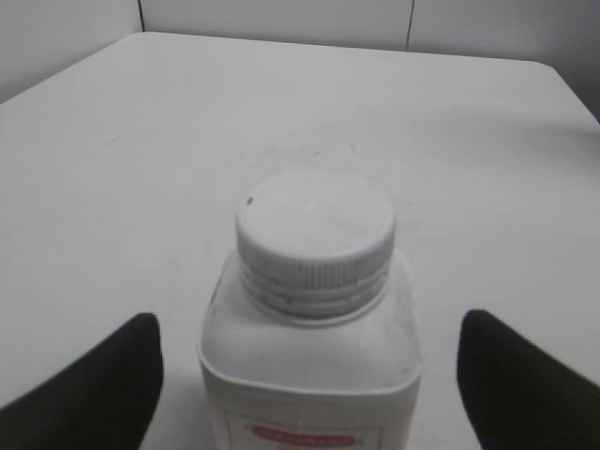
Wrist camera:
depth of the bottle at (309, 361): 10.7 centimeters
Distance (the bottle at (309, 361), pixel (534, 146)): 39.3 centimeters
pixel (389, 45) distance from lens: 65.5 centimeters
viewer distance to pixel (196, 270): 28.0 centimeters
